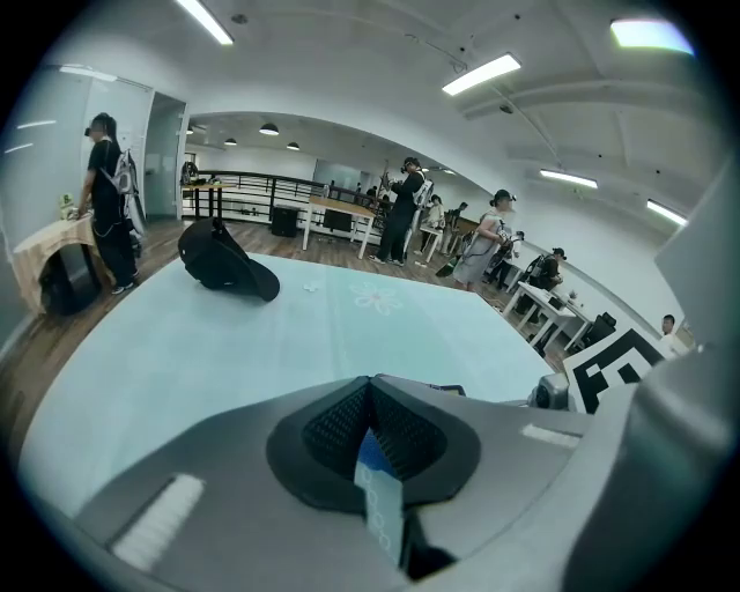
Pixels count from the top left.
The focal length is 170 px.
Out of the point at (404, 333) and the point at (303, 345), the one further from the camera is the point at (404, 333).
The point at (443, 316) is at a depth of 49.0 cm.
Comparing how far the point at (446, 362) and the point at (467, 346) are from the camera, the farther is the point at (467, 346).
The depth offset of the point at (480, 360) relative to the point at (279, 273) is -8.0 cm.
